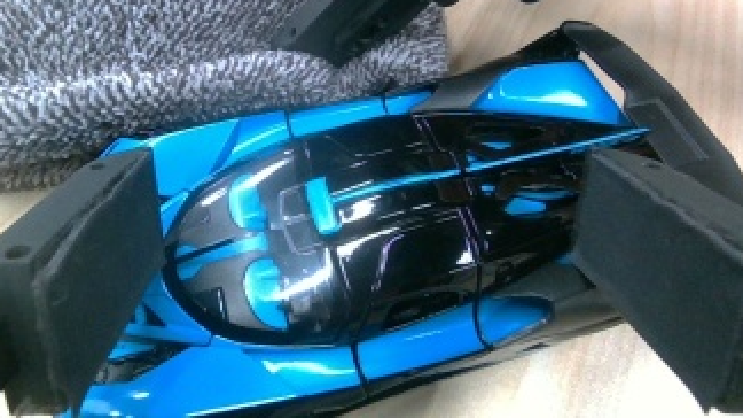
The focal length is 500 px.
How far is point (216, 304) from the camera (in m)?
0.10
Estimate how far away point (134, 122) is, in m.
0.12
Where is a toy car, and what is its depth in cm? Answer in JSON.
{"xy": [370, 274], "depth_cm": 9.2}
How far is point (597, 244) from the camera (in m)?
0.08
